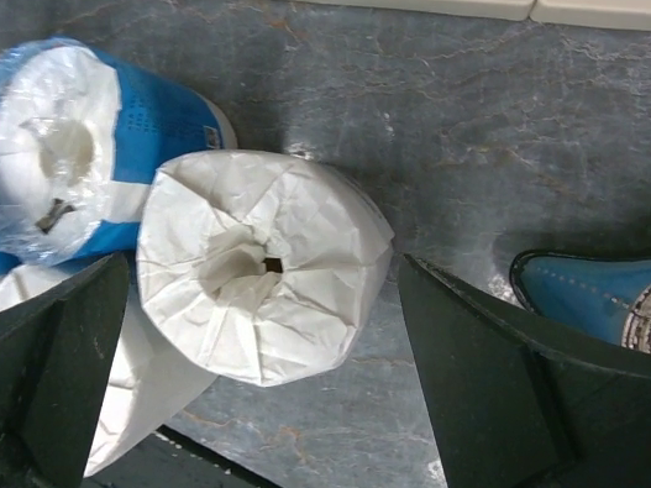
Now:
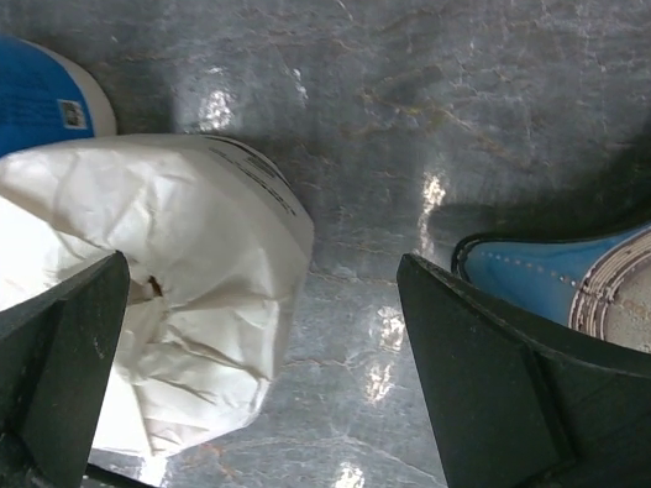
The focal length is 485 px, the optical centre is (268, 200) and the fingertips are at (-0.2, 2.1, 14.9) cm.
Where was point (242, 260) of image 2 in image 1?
[342, 236]
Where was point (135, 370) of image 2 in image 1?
[255, 314]
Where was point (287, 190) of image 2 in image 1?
[374, 203]
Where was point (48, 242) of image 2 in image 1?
[206, 216]
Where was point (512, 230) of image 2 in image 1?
[569, 256]
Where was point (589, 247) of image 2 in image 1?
[640, 271]
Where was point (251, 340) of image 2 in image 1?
[344, 296]
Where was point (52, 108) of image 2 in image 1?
[200, 131]
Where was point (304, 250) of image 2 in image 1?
[387, 244]
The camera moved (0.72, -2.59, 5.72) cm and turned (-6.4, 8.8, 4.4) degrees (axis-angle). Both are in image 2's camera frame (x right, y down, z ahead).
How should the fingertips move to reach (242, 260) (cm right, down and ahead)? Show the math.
Same point in image 1: (342, 236)
Lens distortion: small
Without the rotation = (342, 236) rotated by (6.4, -8.8, -4.4) degrees = (267, 179)
Parallax in y = 179 − 260 = -81 px
Pixels from centre = 179 − 200 = -21 px
Depth = (focal length × move down − pixels from centre × move ahead) / parallax = (485 × (-2.59) − (-21) × 5.72) / (-81) = (-1256.15 − (-120.12)) / (-81) = -1136.03 / (-81) = 14.0 cm
Right of the camera = (x − centre x) × depth / focal length = (242 − 268) × 14.0 / 485 = -0.8 cm
Down from the camera = (y − centre y) × depth / focal length = (260 − 200) × 14.0 / 485 = 1.7 cm
From the fingertips = (right, down, depth) − fingertips = (-0.8, 1.7, 14.0) − (-0.2, 2.1, 14.9) = (-0.6, -0.4, -0.9) cm
Between the fingers? yes
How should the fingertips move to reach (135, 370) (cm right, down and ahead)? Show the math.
Same point in image 1: (255, 314)
Lens distortion: small
Without the rotation = (255, 314) rotated by (6.4, -8.8, -4.4) degrees = (187, 263)
Parallax in y = 263 − 370 = -107 px
Pixels from centre = 263 − 200 = 63 px
Depth = (focal length × move down − pixels from centre × move ahead) / parallax = (485 × (-2.59) − 63 × 5.72) / (-107) = (-1256.15 − 360.36) / (-107) = -1616.51 / (-107) = 15.1 cm
Right of the camera = (x − centre x) × depth / focal length = (135 − 268) × 15.1 / 485 = -4.1 cm
Down from the camera = (y − centre y) × depth / focal length = (370 − 200) × 15.1 / 485 = 5.3 cm
From the fingertips = (right, down, depth) − fingertips = (-4.1, 5.3, 15.1) − (-0.2, 2.1, 14.9) = (-3.9, 3.2, 0.2) cm
Between the fingers? no
